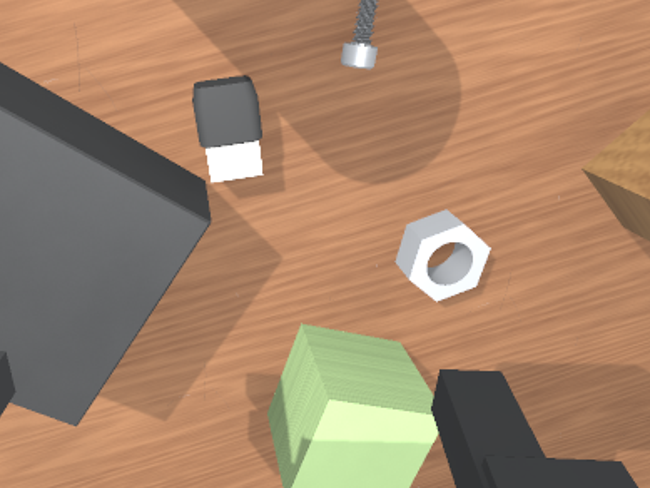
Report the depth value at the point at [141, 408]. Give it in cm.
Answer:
25.6 centimeters.
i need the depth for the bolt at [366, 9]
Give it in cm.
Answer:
19.8 centimeters.
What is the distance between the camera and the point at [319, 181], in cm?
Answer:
23.0 centimeters.
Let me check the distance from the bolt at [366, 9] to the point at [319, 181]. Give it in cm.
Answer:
6.7 centimeters.
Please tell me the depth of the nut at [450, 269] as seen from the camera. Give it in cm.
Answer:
25.5 centimeters.
